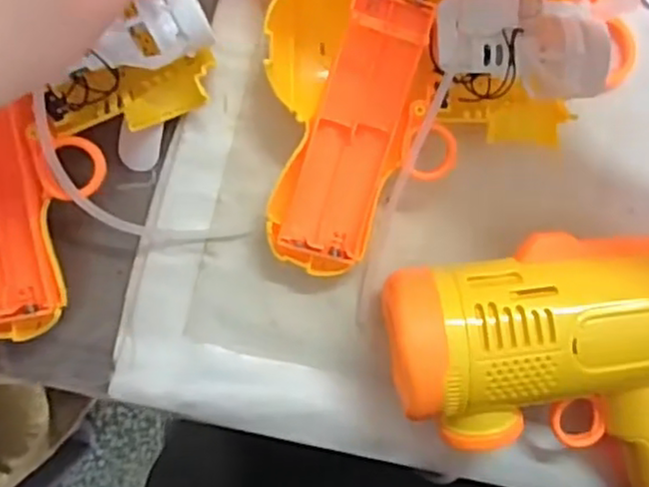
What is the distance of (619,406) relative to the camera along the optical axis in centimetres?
27.1

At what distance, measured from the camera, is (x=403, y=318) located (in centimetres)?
24.7

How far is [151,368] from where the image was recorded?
0.962 ft

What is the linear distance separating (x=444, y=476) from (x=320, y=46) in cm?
19.2

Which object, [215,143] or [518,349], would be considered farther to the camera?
[215,143]

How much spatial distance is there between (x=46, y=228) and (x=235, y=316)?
81mm

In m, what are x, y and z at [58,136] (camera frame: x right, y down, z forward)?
(-0.098, -0.041, 0.264)

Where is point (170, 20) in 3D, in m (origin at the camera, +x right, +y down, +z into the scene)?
(-0.056, -0.082, 0.248)

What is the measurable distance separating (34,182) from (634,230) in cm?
25.3

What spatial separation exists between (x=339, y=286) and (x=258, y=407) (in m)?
0.059

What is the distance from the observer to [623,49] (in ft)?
0.953

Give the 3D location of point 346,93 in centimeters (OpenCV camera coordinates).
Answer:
(0.9, -6.1, 26.9)

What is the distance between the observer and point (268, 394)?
29.6 cm

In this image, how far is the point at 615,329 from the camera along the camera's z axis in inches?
9.63

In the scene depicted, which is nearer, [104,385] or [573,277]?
[573,277]

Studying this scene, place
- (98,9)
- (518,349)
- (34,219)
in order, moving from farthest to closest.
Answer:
(34,219), (518,349), (98,9)

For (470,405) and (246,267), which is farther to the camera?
(246,267)

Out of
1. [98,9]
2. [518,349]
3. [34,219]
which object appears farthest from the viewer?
[34,219]

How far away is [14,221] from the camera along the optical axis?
27.5cm

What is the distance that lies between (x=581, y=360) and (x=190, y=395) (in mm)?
156

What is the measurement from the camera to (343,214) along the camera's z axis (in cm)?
29.2

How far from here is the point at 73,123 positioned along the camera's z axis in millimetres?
267

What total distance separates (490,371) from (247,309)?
0.106 metres
